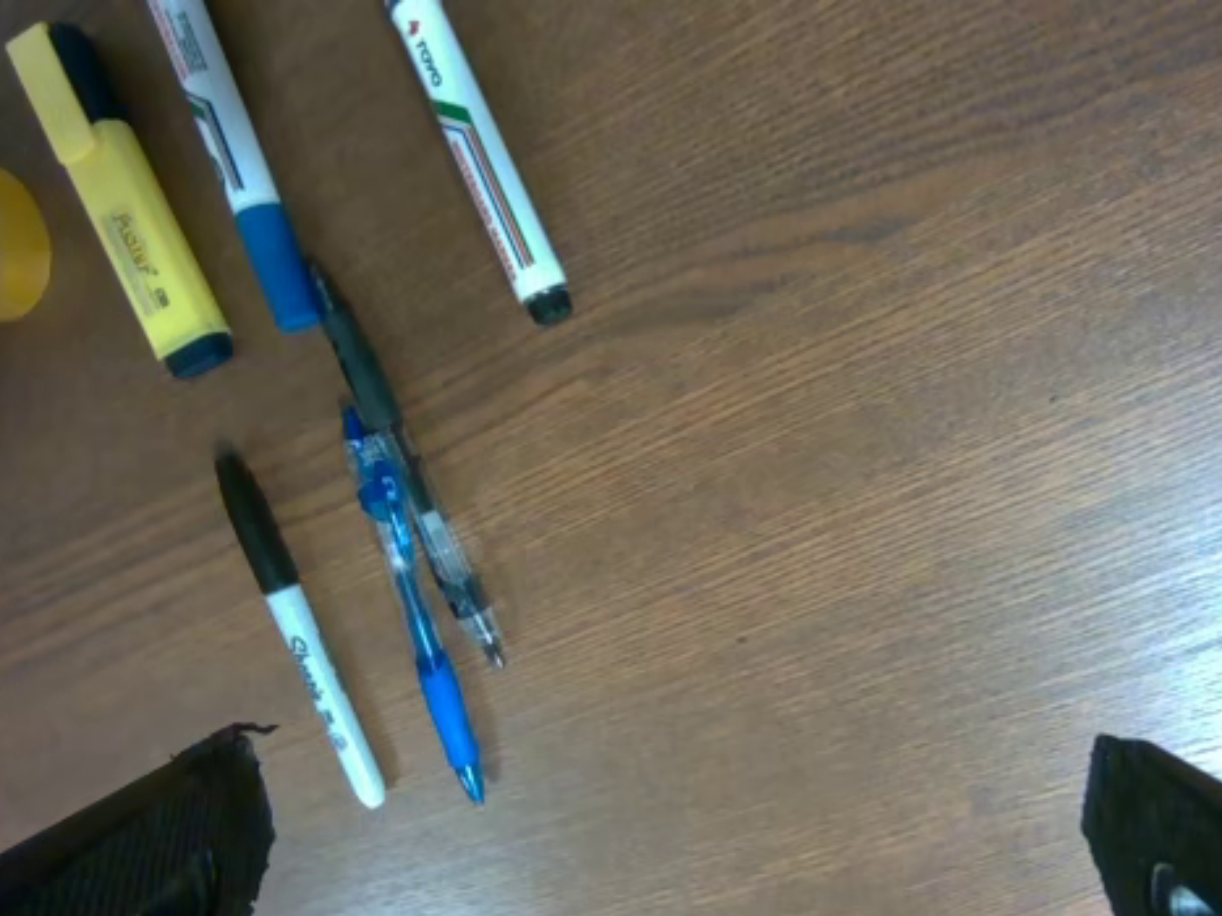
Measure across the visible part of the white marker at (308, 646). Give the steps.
Real span ≈ 13.9 cm
Opposite edges: (221, 451), (379, 804)
Apparent span = √((379 − 221)² + (804 − 451)²) = 387 px
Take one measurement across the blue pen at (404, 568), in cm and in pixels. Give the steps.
Real span ≈ 14.0 cm
Opposite edges: (360, 419), (475, 802)
Apparent span = √((475 − 360)² + (802 − 419)²) = 400 px
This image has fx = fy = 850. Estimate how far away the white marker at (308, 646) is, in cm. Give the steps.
Depth = focal length × real span ÷ apparent span = 850 × 13.9 ÷ 387 = 30.5 cm
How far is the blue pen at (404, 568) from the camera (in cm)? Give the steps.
Depth = focal length × real span ÷ apparent span = 850 × 14.0 ÷ 400 = 29.8 cm
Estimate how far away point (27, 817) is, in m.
0.349
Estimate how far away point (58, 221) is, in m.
0.297
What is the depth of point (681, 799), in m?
0.292
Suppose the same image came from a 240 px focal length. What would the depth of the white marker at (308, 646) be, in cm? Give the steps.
Depth = focal length × real span ÷ apparent span = 240 × 13.9 ÷ 387 = 8.6 cm
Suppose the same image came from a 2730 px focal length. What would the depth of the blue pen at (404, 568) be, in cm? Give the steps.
Depth = focal length × real span ÷ apparent span = 2730 × 14.0 ÷ 400 = 95.5 cm
